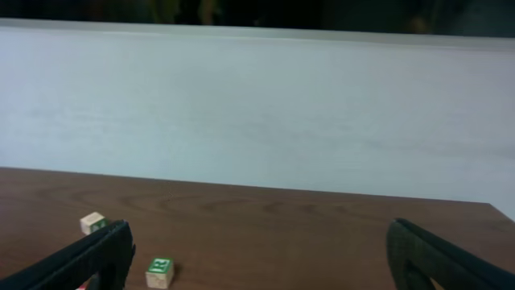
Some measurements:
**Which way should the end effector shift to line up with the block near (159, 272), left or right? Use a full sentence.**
With respect to the fingers, the block near (159, 272) is located on the left.

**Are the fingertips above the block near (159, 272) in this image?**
Yes.

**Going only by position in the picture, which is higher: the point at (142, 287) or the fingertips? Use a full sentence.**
The fingertips are higher in the picture.

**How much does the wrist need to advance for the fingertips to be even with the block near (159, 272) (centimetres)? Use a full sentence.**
Looking down the gripper's axis, the fingertips are behind the block near (159, 272) by 19 centimetres.

